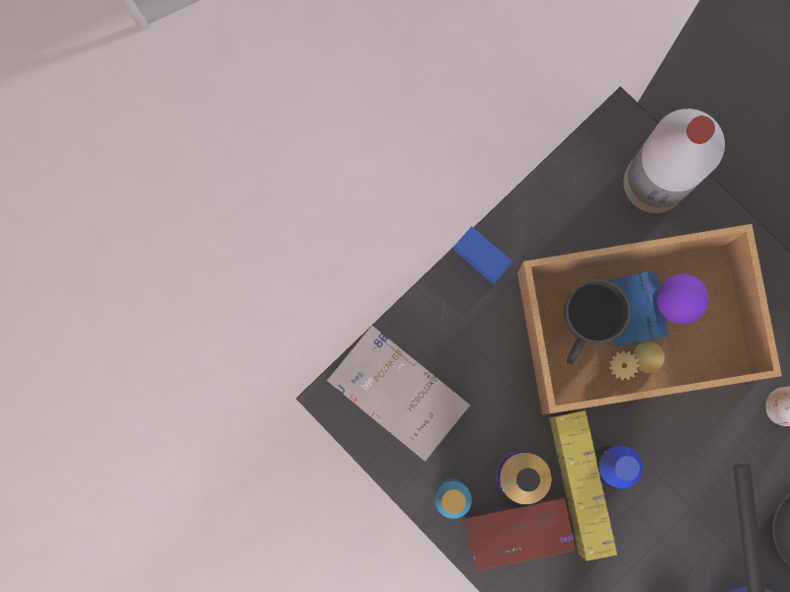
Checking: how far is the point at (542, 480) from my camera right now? 5.2 ft.
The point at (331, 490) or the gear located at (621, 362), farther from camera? The point at (331, 490).
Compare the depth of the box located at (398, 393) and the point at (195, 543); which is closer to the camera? The box located at (398, 393).
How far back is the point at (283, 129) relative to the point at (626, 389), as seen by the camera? 2.4 ft.
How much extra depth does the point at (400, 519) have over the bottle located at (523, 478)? 2.6 ft.
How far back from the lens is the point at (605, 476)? 5.2 ft.
